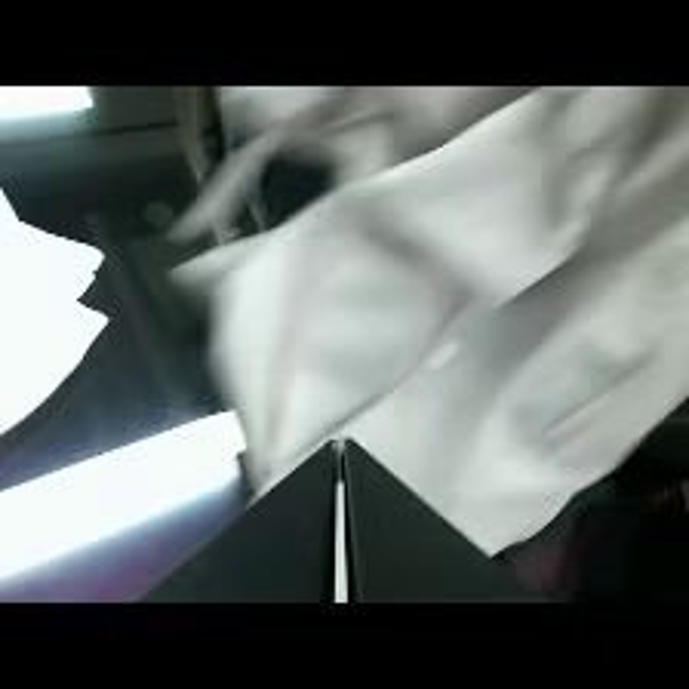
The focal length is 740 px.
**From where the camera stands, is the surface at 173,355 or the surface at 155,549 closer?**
the surface at 155,549

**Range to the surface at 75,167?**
approx. 72.2 centimetres

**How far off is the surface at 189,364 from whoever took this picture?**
approx. 64.1 centimetres

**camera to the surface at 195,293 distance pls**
approx. 68.5 centimetres

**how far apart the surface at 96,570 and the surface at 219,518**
approx. 9.8 centimetres

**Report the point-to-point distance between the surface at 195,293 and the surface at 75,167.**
approx. 18.1 centimetres

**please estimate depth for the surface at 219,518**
approx. 57.2 centimetres

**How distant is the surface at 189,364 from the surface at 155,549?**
approx. 16.7 centimetres

